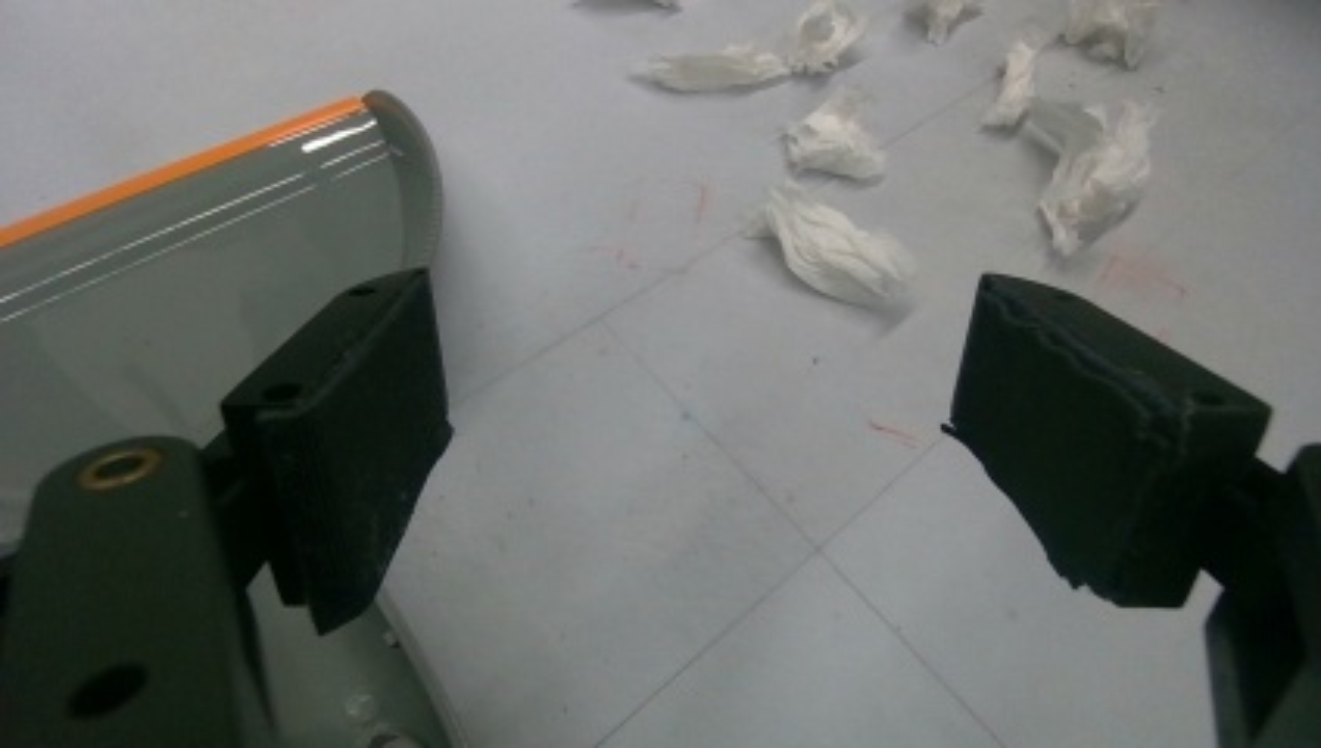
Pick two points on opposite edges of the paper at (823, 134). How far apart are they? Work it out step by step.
Physical size ≈ 3.1 cm
Edges: (786, 134), (867, 134)
Apparent size = 867 − 786 = 81 px
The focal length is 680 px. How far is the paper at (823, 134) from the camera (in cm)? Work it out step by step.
Depth = focal length × physical size / apparent size = 680 × 3.1 / 81 = 26.0 cm
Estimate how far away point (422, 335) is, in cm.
9.6
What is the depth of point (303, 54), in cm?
27.8
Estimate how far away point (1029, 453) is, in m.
0.09
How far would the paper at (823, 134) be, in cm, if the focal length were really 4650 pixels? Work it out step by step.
Depth = focal length × physical size / apparent size = 4650 × 3.1 / 81 = 178.0 cm
